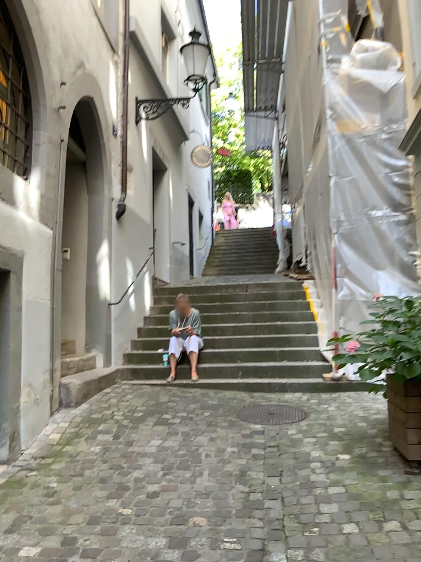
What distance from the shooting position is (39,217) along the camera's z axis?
4113 mm

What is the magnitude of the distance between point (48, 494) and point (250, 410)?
6.99 ft

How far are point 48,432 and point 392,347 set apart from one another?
2861mm

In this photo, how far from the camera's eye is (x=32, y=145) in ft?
13.6

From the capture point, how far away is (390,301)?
3092 mm

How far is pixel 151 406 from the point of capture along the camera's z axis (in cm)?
462

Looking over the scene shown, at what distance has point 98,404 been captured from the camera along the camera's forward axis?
4.67 meters

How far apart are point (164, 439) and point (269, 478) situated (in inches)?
42.4

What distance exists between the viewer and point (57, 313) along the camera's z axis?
178 inches

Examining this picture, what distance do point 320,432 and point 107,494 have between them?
1777mm

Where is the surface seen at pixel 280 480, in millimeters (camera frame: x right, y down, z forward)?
(433, 1256, 2934)

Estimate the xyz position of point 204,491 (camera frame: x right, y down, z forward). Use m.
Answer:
(-0.04, 1.28, 2.83)

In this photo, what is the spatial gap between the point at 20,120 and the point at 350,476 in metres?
3.82

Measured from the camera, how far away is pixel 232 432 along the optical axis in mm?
3898

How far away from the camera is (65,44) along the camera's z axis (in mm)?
4277

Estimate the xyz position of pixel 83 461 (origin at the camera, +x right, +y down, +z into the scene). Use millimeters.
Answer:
(-916, 1298, 3361)

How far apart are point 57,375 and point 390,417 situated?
2.99 m

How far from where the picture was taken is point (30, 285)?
3.85 metres
